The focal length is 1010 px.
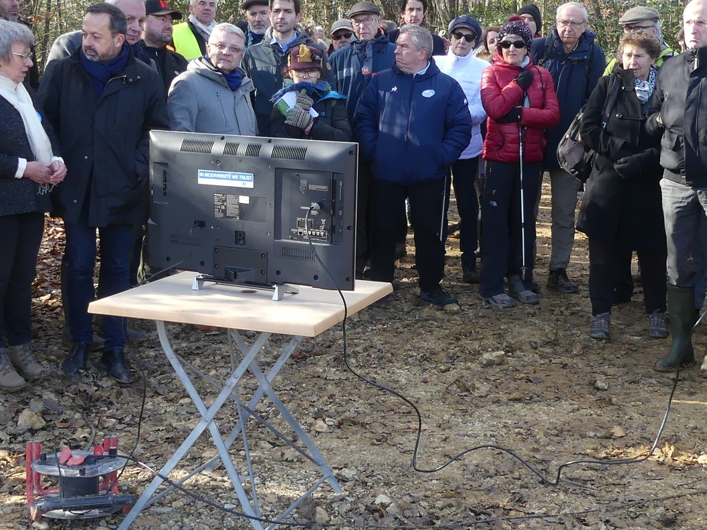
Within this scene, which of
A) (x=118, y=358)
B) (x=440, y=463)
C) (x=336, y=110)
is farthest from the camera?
(x=336, y=110)

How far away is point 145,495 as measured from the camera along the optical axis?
410cm

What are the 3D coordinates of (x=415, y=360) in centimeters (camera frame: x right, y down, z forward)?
(39, 60, 637)

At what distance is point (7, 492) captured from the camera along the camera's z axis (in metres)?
4.46

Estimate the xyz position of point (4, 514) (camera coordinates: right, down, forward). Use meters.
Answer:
(-1.45, 1.03, 4.22)

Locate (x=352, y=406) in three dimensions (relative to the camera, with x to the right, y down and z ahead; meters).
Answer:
(0.00, 0.78, 5.61)

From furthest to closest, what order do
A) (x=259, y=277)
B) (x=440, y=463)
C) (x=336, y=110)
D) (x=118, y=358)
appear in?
1. (x=336, y=110)
2. (x=118, y=358)
3. (x=440, y=463)
4. (x=259, y=277)

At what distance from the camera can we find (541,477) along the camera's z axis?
4.67 meters

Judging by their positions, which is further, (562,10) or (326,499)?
(562,10)

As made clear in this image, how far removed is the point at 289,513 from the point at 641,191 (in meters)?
3.59

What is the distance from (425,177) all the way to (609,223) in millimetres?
1340

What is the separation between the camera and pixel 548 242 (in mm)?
9467

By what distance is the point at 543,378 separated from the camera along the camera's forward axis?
6080 millimetres

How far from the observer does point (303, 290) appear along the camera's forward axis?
4.23 metres

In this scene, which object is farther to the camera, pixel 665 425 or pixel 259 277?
pixel 665 425

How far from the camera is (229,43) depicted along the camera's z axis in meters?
6.10

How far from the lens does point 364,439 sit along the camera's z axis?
513cm

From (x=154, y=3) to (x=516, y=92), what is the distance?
2696 mm

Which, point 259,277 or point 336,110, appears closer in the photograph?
point 259,277

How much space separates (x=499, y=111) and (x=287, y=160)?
11.9ft

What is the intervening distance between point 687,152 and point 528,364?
5.31 feet

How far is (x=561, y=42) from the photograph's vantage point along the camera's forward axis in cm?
761

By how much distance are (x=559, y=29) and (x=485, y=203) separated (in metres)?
1.46
